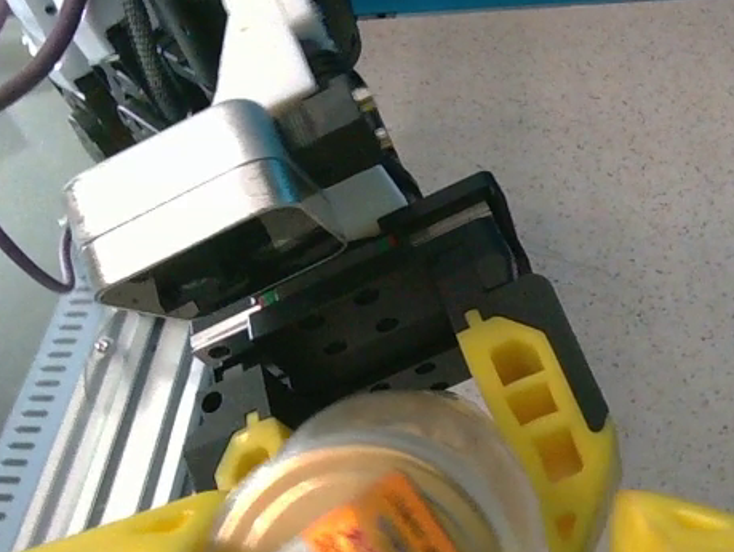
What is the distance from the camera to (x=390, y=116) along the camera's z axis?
0.535 meters

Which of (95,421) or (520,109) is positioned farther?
(520,109)

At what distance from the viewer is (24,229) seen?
0.535 m

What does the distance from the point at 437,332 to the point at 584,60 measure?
45.5 cm

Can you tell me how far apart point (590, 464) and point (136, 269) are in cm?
10.1

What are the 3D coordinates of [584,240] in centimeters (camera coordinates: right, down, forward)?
(15.2, -2.5, 42.6)

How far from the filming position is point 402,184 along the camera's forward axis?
0.201m

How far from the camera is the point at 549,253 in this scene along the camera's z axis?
1.395ft

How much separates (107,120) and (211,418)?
271mm

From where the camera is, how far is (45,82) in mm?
639

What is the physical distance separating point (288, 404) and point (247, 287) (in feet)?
0.109

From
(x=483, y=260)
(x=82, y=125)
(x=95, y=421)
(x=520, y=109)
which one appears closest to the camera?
(x=483, y=260)

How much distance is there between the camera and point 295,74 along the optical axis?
4.65 inches

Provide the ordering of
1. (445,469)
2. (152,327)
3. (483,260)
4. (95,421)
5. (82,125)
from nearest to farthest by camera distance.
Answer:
(445,469) → (483,260) → (82,125) → (95,421) → (152,327)

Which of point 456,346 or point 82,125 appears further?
point 82,125

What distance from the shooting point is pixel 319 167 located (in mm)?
125

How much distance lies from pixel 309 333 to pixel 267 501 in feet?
0.303

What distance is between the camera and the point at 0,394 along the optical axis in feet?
1.451

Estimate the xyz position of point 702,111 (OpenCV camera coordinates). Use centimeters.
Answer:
(26.5, -13.0, 47.5)

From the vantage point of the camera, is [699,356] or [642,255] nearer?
[699,356]

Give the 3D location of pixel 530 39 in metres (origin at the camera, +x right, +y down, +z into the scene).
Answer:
(0.149, -0.216, 0.563)

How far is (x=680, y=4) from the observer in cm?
55.6

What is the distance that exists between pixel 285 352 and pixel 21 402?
0.342 metres
